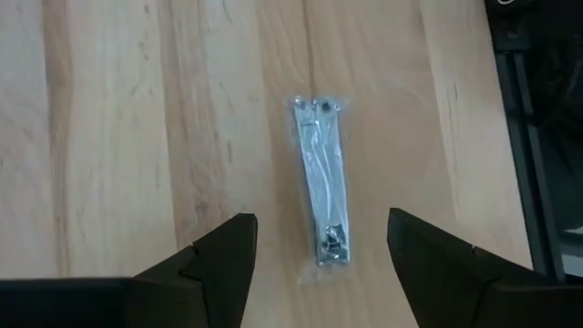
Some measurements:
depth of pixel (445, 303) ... 71 millimeters
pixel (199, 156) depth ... 133 millimeters
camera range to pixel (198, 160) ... 133 millimeters
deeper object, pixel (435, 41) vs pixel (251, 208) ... pixel (435, 41)
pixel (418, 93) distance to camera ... 158 millimeters
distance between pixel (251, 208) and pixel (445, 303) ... 86 millimeters
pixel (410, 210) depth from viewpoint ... 150 millimeters
